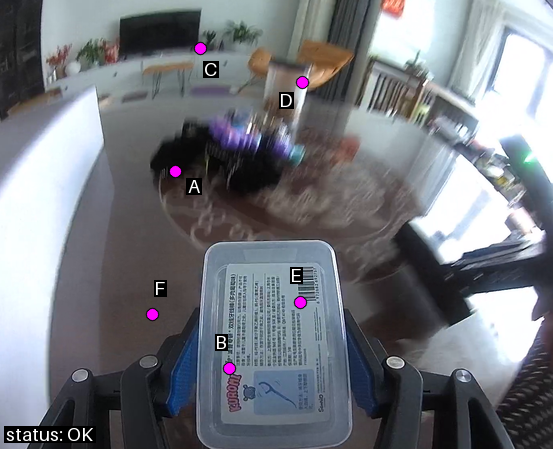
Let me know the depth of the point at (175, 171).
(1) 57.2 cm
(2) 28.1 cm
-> (2)
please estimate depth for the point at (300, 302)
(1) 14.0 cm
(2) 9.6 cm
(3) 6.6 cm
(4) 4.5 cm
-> (2)
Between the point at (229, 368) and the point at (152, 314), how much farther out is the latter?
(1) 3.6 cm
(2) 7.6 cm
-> (2)
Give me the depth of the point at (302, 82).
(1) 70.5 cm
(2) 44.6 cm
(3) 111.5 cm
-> (2)
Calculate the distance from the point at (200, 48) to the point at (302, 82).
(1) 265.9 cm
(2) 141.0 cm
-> (1)
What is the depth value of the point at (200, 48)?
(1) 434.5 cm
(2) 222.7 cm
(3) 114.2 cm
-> (2)
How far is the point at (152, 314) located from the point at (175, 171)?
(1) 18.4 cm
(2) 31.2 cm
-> (1)
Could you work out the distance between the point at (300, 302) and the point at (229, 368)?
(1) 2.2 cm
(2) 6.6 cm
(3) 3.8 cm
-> (3)
